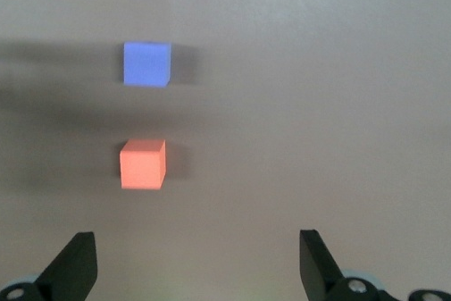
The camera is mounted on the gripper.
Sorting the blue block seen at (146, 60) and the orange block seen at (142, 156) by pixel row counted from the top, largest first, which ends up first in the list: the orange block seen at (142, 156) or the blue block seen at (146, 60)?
The orange block.
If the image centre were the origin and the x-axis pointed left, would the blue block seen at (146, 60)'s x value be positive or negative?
Positive.
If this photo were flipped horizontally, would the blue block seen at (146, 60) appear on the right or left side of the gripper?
Right.
